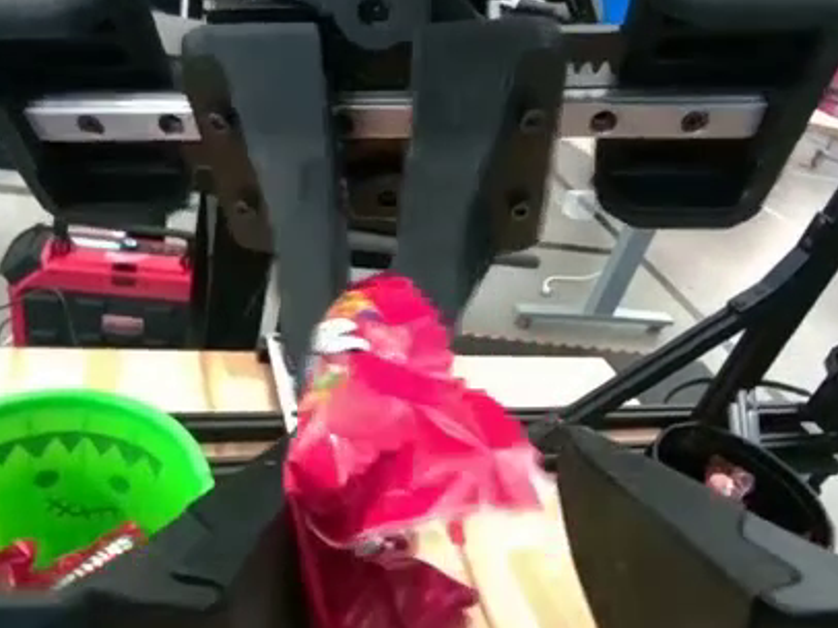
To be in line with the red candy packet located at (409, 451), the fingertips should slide 0.7 centimeters left.
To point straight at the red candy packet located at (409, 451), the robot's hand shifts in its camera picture up.
